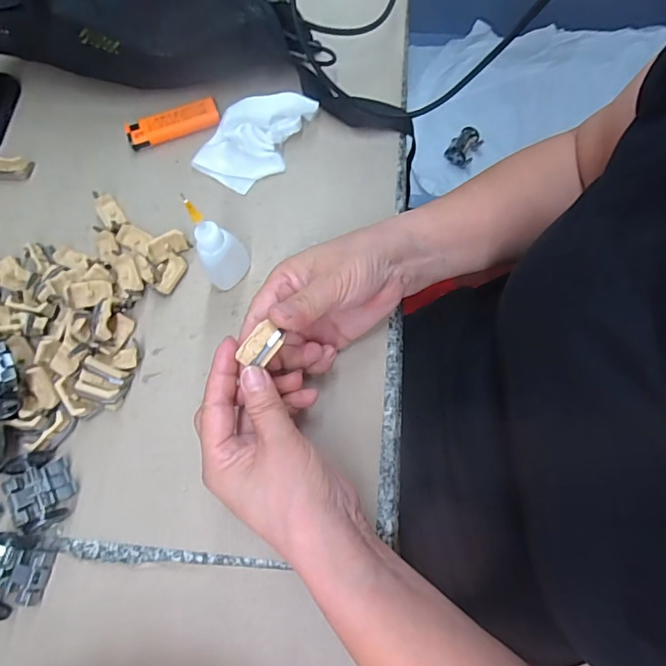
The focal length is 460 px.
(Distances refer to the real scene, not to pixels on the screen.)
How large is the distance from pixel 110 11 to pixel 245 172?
148mm

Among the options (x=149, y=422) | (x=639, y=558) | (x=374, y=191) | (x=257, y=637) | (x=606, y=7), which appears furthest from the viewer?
(x=606, y=7)

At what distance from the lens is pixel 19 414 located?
0.321 meters

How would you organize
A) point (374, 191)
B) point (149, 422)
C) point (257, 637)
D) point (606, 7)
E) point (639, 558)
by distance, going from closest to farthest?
point (639, 558), point (257, 637), point (149, 422), point (374, 191), point (606, 7)

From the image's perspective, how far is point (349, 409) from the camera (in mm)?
332

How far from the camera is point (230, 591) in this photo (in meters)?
0.296

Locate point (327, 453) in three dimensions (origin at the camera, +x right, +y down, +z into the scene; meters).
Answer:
(-0.004, 0.085, 0.321)

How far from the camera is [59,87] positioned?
0.419m

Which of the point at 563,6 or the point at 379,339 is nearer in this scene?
the point at 379,339

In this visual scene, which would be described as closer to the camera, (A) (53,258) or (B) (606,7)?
(A) (53,258)

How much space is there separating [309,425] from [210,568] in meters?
0.114

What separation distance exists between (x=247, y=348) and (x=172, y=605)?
0.583ft

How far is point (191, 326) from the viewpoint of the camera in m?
0.356

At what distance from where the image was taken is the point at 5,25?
371 mm

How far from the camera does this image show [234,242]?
0.330 metres

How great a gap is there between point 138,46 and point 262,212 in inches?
6.24

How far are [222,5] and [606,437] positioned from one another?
15.58 inches

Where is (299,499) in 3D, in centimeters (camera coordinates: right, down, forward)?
(-1.7, 8.3, 22.9)

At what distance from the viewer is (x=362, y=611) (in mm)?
226

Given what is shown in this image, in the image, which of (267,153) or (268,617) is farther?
(267,153)

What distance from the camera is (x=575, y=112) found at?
71.8cm

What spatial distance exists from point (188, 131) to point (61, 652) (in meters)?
0.397

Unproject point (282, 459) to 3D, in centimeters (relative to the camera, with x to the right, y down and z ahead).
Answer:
(-2.6, 6.5, 23.7)
